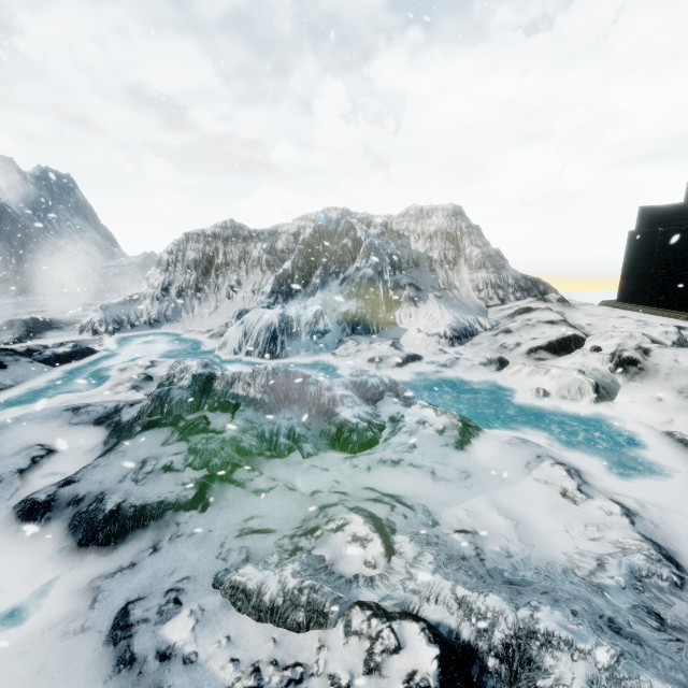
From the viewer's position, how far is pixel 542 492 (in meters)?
4.67

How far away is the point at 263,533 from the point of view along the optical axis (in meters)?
3.89

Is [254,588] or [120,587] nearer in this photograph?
[254,588]

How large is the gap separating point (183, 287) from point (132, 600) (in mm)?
16780

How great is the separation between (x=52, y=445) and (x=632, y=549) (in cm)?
864

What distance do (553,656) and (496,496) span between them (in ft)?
7.57

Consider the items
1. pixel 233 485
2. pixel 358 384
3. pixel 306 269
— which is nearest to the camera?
pixel 233 485

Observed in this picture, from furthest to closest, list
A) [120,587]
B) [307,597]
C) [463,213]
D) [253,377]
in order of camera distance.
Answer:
1. [463,213]
2. [253,377]
3. [120,587]
4. [307,597]

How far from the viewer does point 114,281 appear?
138 feet

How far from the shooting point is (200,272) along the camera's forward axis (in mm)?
18266

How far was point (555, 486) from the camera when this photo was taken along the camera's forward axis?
15.4 ft

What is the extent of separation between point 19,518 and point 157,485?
66.7 inches

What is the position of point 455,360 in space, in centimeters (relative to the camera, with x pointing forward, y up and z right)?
(1001, -48, 324)

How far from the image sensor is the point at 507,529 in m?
4.05

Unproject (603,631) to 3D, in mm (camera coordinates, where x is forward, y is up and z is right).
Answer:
(2639, -2206, 1991)

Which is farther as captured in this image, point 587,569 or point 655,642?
point 587,569

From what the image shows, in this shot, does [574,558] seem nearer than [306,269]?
Yes

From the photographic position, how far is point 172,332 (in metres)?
15.5

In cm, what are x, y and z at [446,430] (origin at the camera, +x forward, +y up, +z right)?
(597, -150, 178)

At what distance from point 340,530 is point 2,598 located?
3.60 metres

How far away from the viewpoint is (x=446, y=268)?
54.8 ft

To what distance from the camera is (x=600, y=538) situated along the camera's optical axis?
3855 millimetres

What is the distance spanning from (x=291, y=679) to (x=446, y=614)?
1.28 m
